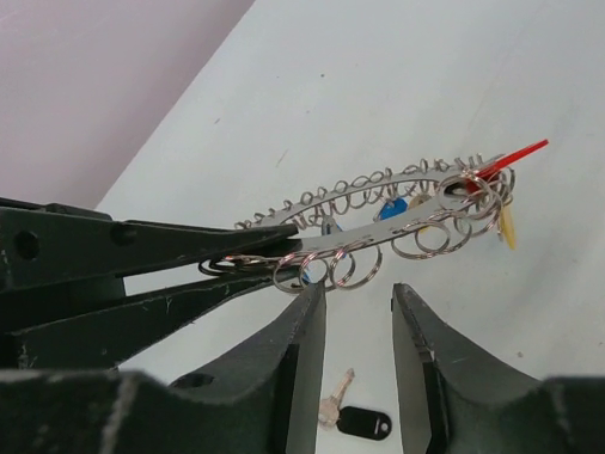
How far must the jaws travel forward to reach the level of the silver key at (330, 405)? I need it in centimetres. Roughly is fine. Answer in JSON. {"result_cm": 6}
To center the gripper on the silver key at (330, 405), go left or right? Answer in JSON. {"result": "left"}
